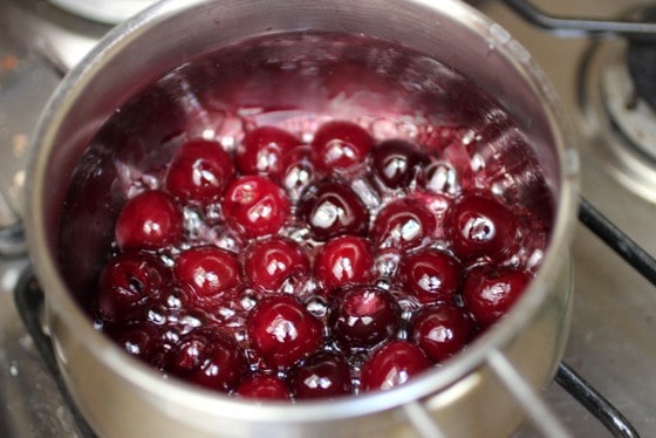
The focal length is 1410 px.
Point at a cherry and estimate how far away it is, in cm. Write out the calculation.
Position in the image: (207, 360)
Endpoints: (170, 351), (245, 369)
Size in pixels = √((245 - 170)² + (369 - 351)²) = 77 px
Real size ≈ 2.2 cm
Depth = focal length × real size / size in pixels = 1410 × 2.2 / 77 = 40.3 cm
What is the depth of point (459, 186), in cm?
45.5
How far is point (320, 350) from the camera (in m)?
0.412
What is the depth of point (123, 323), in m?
0.417
